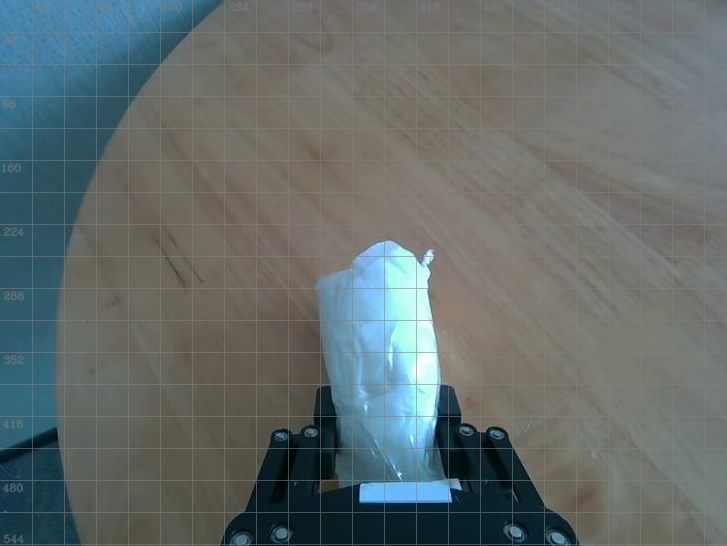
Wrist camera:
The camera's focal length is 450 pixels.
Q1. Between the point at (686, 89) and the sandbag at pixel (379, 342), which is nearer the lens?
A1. The sandbag at pixel (379, 342)

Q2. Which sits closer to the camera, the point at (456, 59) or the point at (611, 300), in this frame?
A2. The point at (611, 300)

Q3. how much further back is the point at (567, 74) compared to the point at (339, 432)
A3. Around 0.112 m

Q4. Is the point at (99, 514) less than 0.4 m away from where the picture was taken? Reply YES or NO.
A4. YES

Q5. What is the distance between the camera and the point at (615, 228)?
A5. Around 0.217 m

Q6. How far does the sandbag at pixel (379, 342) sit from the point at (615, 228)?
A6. Around 0.143 m

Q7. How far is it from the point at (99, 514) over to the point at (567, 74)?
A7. Around 0.331 m

